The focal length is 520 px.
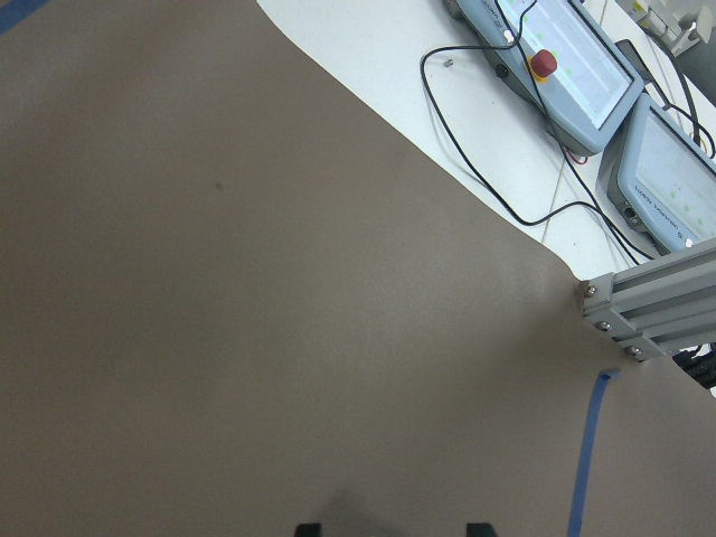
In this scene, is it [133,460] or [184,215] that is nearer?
[133,460]

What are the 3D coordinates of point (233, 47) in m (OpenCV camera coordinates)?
(-0.073, -0.130, 0.303)

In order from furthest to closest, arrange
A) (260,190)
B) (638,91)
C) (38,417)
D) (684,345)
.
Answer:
1. (638,91)
2. (684,345)
3. (260,190)
4. (38,417)

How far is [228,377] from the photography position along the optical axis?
239 millimetres

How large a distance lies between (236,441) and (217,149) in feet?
0.487

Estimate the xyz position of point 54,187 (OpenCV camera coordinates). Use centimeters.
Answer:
(-13.4, -3.7, 22.8)

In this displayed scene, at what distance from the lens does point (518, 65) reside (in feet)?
1.958

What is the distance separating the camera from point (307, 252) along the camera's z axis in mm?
282

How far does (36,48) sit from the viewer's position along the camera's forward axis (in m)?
0.244

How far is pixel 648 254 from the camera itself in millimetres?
656

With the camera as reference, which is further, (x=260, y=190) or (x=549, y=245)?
(x=549, y=245)

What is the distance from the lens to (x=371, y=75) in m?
0.515

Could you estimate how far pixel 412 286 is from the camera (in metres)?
0.311

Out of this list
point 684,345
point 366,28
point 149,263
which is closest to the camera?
point 149,263

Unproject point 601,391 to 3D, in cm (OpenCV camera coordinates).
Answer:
(17.0, 8.4, 36.4)

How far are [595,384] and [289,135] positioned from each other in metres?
0.266

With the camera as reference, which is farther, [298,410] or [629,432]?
[629,432]

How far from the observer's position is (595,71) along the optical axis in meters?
0.688

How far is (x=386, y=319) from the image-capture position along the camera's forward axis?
0.963 feet

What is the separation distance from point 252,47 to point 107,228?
14.6 cm

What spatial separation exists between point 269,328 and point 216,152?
0.097 meters

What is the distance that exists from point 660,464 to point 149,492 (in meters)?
0.344

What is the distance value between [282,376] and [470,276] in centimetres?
14.7
